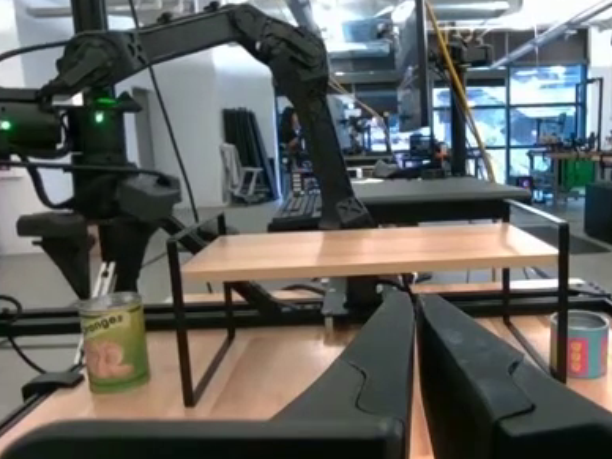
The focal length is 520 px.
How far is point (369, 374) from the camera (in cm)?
6.9
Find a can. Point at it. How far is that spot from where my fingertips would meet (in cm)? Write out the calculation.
Where the fingertips would meet: at (419, 312), depth ≈ 10.9 cm
Can: at (112, 320), depth ≈ 56.9 cm
Forward = object depth - fingertip depth = 56.9 - 10.9 = 46.0 cm
Right of the fingertips ≈ -29.6 cm
Down from the fingertips ≈ 8.8 cm
Total distance = √(forward² + right² + down²) = √(46.0² + (-29.6)² + 8.8²) = 55.4 cm
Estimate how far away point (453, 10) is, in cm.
520.4
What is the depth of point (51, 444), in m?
0.035
